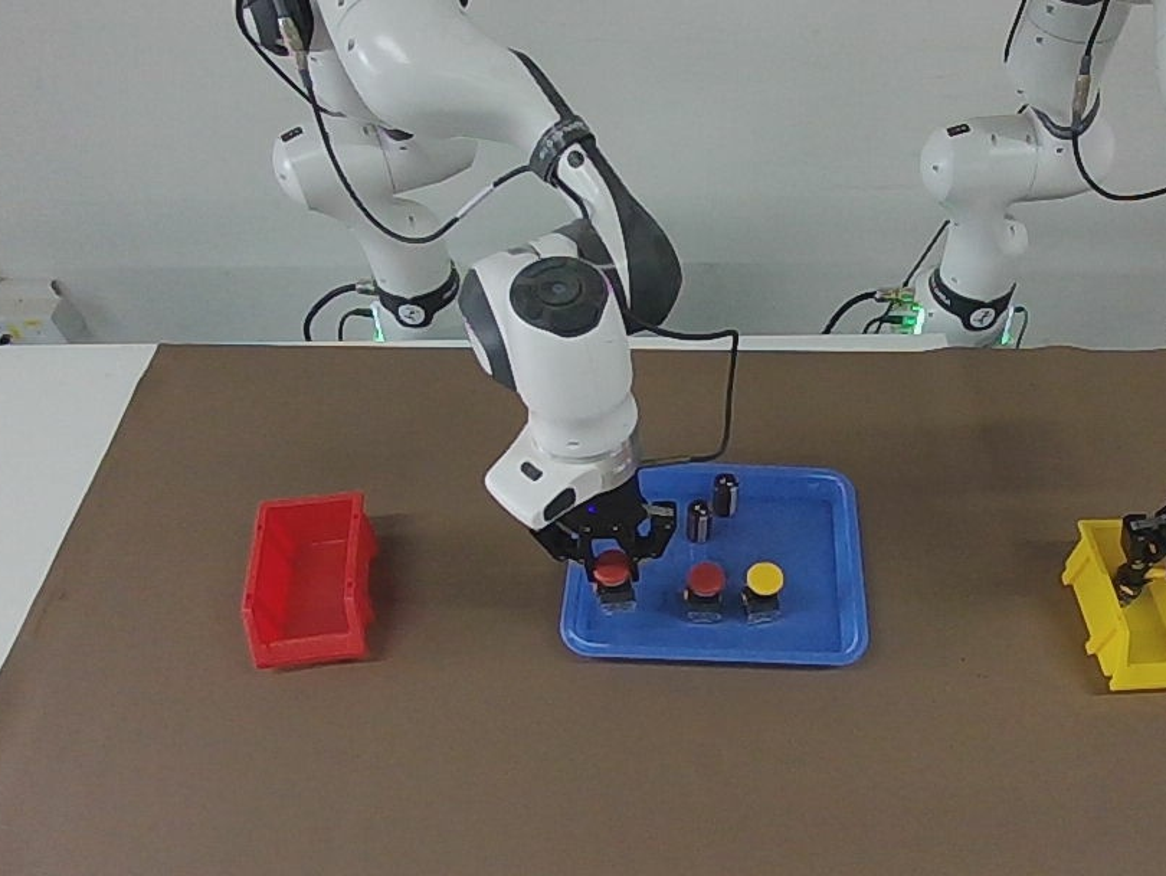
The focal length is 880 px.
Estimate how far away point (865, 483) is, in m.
1.107
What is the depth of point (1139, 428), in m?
1.168
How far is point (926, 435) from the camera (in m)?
1.159
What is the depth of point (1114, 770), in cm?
89.7
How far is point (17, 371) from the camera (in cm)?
118.6
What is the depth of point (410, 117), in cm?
72.3
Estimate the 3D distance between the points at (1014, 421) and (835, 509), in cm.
29.7
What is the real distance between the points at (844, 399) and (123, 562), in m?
0.904
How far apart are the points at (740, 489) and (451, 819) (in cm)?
49.6
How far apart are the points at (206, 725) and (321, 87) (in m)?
0.701
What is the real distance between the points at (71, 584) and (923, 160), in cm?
114.0
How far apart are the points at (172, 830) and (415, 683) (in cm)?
25.6
